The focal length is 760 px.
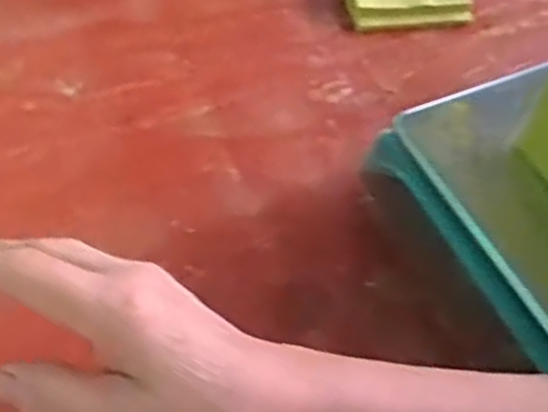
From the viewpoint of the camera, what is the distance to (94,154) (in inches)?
24.53

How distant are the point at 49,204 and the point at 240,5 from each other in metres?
0.284

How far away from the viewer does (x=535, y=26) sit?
77.6 centimetres

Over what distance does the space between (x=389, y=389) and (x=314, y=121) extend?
36.0 centimetres

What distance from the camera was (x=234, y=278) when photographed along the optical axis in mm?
577

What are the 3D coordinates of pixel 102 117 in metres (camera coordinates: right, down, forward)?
(-0.149, -0.077, 0.648)

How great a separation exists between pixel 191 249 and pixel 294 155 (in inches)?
5.10

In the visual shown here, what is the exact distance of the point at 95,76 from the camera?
67.0 cm

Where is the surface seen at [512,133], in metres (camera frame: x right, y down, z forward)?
(0.164, -0.051, 0.544)

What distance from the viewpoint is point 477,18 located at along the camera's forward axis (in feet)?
2.516

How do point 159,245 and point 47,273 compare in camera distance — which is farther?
point 159,245

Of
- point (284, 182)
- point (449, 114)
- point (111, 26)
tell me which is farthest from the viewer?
point (111, 26)

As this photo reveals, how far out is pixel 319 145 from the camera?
658 millimetres

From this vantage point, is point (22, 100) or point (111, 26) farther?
point (111, 26)

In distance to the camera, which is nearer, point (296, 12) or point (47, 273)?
point (47, 273)

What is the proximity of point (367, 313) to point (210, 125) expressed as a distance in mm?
205

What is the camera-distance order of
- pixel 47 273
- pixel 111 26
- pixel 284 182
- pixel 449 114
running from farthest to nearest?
pixel 111 26 → pixel 284 182 → pixel 449 114 → pixel 47 273

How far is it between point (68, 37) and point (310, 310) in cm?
33.8

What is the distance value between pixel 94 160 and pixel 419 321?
28.3cm

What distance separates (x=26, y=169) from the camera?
0.609 metres

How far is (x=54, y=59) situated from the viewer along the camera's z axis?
670mm

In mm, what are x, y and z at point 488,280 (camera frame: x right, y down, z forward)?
(133, 45, 498)

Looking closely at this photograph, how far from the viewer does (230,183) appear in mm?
626
